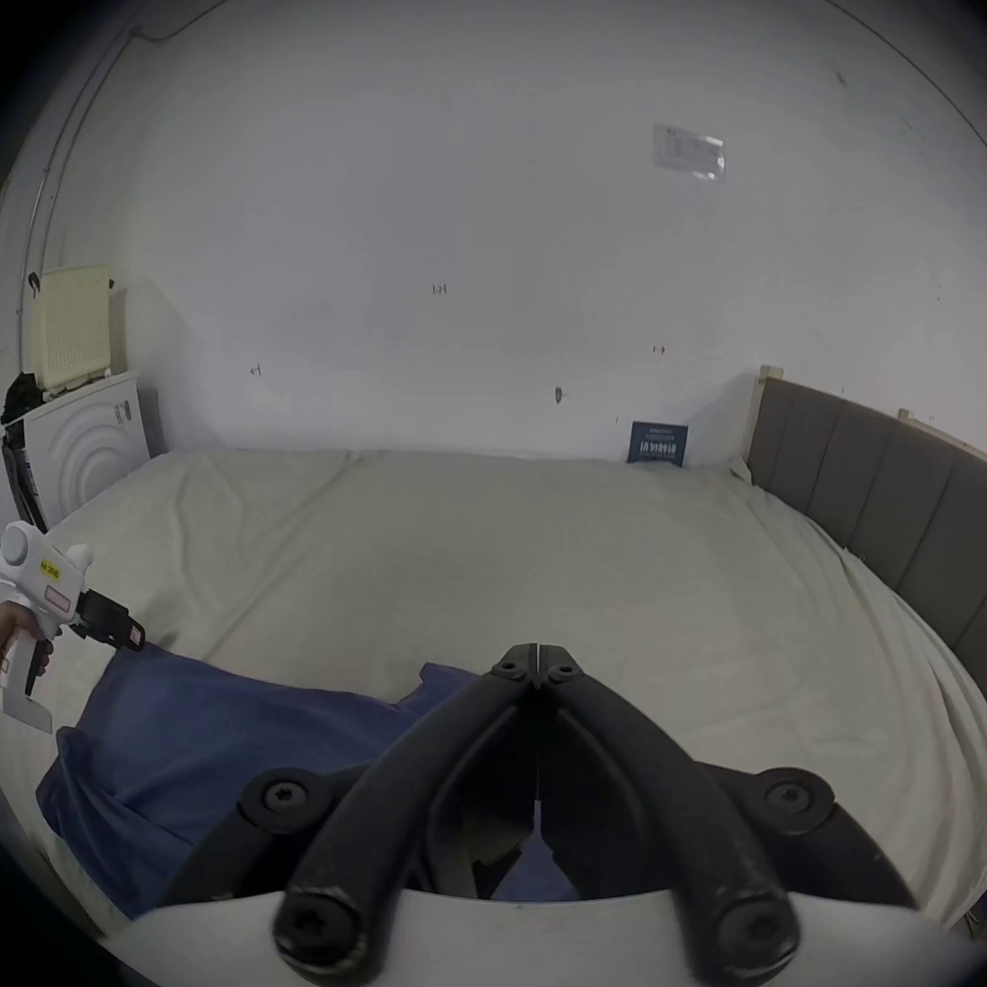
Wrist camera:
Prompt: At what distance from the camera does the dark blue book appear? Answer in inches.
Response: It's 41.2 inches away.

